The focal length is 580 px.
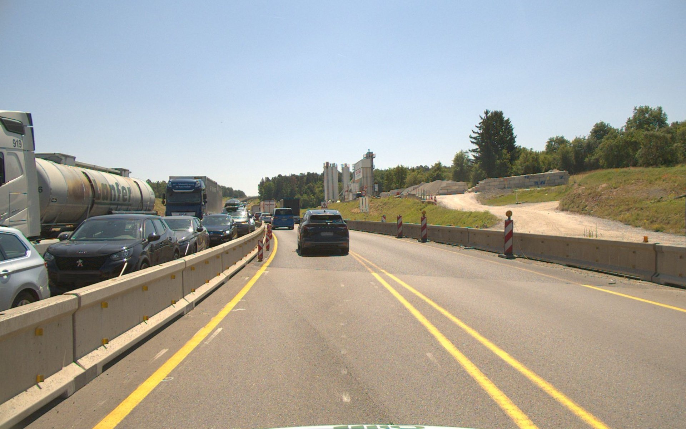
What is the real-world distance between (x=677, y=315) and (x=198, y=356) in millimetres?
6776

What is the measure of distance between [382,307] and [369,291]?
6.78 ft

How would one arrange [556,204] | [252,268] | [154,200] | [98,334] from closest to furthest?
[98,334], [252,268], [154,200], [556,204]

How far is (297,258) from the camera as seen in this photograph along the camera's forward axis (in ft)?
65.2

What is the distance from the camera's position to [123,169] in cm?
2352

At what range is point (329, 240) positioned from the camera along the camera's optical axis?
2021 cm

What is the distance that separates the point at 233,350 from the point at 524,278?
27.5 ft

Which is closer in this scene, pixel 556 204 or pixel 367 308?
pixel 367 308

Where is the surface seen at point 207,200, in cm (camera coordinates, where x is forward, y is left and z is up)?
(4210, 1032, 74)

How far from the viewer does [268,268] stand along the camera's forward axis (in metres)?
16.5

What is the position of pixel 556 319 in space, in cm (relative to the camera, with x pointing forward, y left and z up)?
(829, -300, -148)

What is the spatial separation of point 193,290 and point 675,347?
22.9ft

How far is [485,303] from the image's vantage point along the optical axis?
9.83 metres

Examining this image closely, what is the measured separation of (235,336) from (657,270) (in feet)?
31.1

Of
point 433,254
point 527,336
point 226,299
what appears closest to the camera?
point 527,336

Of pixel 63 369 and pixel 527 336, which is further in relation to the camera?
pixel 527 336

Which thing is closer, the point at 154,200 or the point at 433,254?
the point at 433,254

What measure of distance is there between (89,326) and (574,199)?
5039 cm

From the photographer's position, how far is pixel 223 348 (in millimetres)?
6766

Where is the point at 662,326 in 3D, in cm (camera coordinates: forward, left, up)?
(763, -416, -146)

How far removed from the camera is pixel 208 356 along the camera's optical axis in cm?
638

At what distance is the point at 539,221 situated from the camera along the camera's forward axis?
44.9m

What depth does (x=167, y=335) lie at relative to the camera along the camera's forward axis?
754cm
